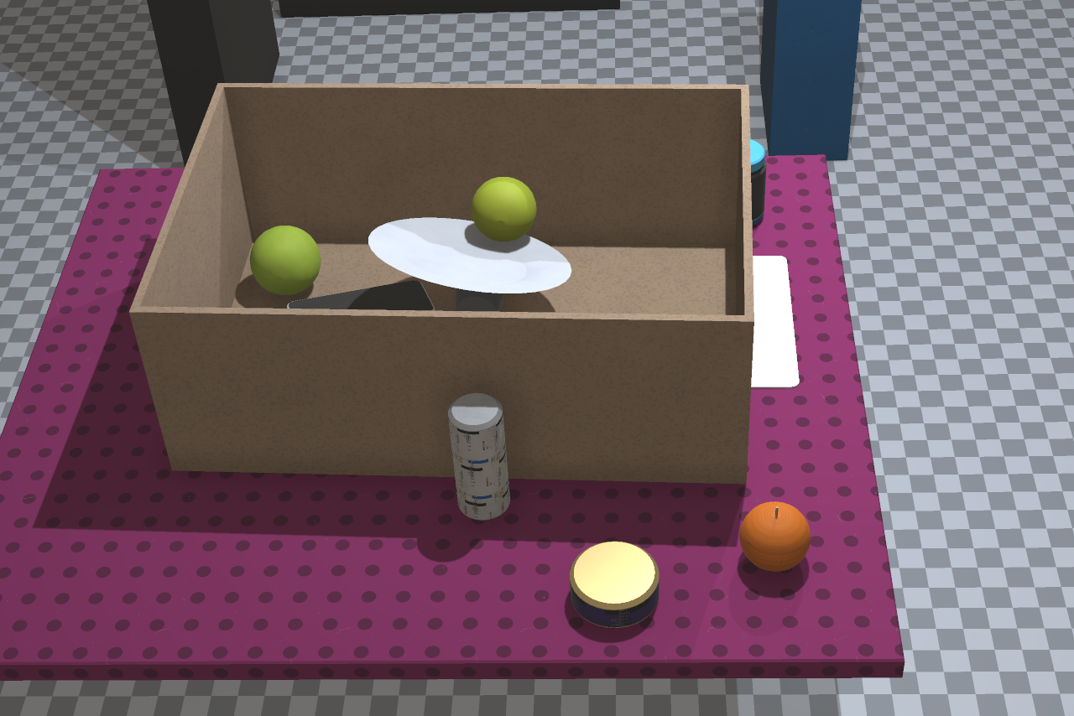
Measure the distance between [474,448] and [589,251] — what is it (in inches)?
17.94

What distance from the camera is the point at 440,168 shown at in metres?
2.01

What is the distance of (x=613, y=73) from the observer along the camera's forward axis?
138.09 inches

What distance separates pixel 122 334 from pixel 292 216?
0.819 ft

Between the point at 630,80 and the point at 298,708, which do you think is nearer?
the point at 298,708

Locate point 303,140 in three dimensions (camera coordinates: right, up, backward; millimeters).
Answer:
(-270, 252, -1994)

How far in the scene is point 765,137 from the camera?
3315 mm

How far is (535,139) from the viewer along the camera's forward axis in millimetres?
1967

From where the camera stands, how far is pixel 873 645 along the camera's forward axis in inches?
62.95

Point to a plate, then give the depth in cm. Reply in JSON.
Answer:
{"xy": [468, 256], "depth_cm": 190.8}

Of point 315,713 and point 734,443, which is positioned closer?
point 734,443

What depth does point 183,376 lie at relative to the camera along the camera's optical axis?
1717 mm

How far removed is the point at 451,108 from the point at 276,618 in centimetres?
62.6

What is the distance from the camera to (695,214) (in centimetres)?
202.1

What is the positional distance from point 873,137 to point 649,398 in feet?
5.77

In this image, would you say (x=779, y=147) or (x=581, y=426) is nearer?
(x=581, y=426)

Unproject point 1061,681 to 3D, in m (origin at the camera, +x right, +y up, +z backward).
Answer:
(0.713, -0.439, -2.341)

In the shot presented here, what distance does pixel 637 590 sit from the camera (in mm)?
1616
